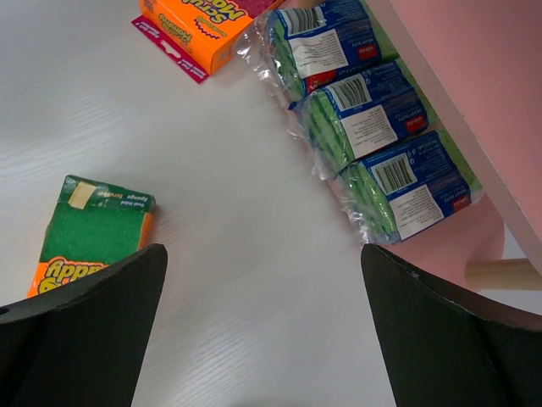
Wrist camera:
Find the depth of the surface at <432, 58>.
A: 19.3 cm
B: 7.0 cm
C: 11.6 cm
A
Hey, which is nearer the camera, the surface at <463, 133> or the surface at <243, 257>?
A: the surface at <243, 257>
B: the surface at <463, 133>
B
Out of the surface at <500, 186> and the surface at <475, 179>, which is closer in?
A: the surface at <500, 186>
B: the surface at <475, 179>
A
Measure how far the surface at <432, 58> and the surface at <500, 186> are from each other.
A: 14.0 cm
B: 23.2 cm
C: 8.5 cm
C
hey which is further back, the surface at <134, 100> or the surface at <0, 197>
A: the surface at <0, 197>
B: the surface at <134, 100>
B
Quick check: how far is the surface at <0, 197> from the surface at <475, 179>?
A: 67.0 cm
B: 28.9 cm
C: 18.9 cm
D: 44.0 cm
D
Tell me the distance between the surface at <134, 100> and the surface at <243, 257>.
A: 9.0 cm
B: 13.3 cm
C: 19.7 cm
C
